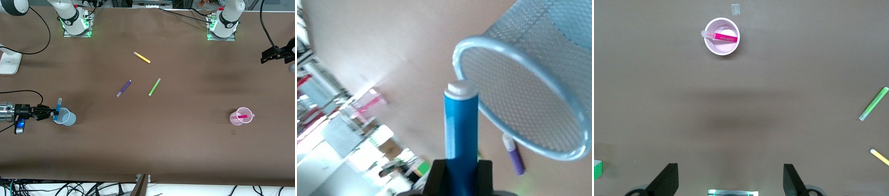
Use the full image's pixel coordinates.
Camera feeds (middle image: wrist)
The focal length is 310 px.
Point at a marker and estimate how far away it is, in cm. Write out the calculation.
Position in the image: (461, 146)
Edges: (446, 168), (475, 168)
Apparent size = 475 - 446 = 29 px
True size ~ 1.4 cm
Depth = focal length * true size / apparent size = 310 * 1.4 / 29 = 15.0 cm
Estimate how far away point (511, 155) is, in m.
0.531
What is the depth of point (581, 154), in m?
0.159
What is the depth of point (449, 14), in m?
0.354
